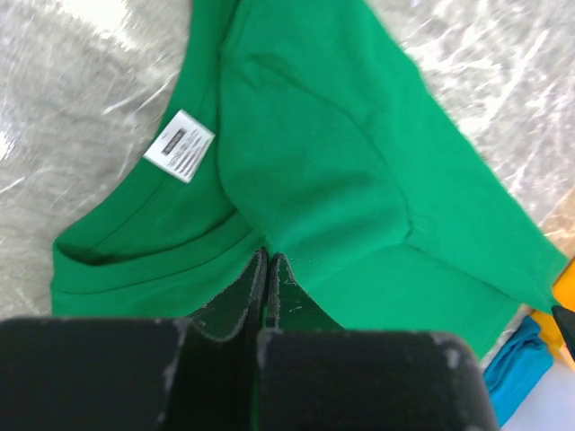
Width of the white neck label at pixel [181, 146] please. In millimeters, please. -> ~27 millimeters
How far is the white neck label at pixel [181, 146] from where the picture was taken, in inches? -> ~7.4 inches
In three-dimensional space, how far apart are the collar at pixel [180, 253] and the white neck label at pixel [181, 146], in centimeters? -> ~6.7 centimeters
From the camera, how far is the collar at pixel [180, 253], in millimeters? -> ~217 millimeters
